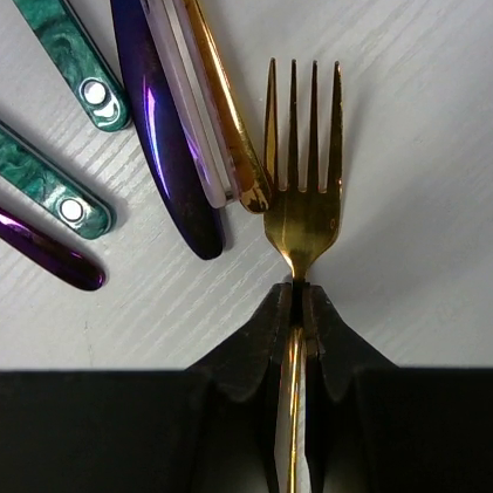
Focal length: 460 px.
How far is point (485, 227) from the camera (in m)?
0.141
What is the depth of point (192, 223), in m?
0.141
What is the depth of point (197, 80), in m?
0.126
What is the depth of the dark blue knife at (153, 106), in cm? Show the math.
Actual size ≈ 1.3 cm
Edge pixels: (132, 114), (172, 100)
Size in the image = sqrt((172 - 132)^2 + (114 - 100)^2) = 42 px
Depth = focal length * actual size / size in the image = 460 * 1.3 / 42 = 14.2 cm
